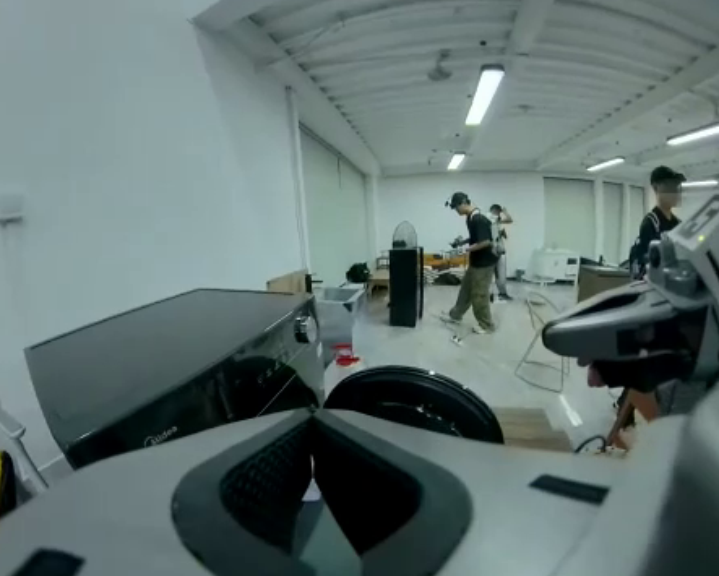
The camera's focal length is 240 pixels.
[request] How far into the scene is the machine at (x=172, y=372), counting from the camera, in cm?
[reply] The depth is 25.0 centimeters.
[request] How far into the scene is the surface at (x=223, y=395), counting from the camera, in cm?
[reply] The depth is 29.8 centimeters.
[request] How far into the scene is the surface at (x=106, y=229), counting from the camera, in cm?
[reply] The depth is 59.2 centimeters.
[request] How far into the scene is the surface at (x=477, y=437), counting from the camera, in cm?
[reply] The depth is 46.0 centimeters.
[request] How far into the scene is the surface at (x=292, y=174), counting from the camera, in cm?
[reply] The depth is 203.7 centimeters.
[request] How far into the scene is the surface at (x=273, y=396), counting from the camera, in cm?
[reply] The depth is 41.8 centimeters.
